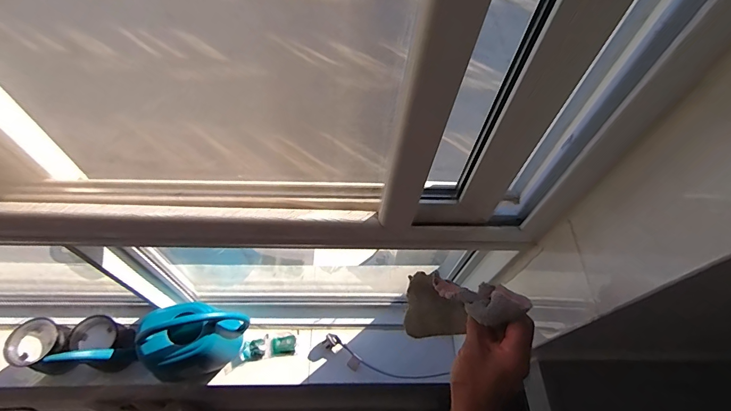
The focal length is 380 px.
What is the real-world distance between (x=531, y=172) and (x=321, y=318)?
66.6 centimetres

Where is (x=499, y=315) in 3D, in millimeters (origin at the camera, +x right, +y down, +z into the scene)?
(152, 125, 424)

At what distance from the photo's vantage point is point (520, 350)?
409 mm

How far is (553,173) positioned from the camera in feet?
1.474

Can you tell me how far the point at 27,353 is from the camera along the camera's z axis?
83.4cm

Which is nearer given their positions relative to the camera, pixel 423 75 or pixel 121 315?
pixel 423 75

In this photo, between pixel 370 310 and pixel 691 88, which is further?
pixel 370 310

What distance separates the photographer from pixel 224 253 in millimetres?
1095

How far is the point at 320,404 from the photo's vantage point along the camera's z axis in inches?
52.62

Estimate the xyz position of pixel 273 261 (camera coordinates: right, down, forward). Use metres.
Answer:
(-0.261, 0.157, 1.063)

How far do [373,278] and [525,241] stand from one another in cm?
55.8

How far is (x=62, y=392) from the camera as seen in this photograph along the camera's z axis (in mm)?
1222

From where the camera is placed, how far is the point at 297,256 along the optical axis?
1067 mm

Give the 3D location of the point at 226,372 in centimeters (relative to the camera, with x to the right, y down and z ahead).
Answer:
(-33.6, 40.4, 91.1)

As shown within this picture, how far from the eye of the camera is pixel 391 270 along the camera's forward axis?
109.6cm

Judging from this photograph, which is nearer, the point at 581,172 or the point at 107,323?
the point at 581,172

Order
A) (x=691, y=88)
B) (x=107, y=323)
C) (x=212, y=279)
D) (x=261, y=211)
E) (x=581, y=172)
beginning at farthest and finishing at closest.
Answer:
(x=212, y=279) → (x=107, y=323) → (x=261, y=211) → (x=581, y=172) → (x=691, y=88)

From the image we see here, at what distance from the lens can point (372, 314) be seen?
3.246ft

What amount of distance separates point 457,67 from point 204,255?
1.002 meters

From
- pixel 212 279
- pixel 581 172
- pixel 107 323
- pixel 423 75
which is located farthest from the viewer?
pixel 212 279

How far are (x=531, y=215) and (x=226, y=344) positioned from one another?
69.1cm

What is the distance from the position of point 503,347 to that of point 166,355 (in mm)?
660

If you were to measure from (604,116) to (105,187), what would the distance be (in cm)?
59.2
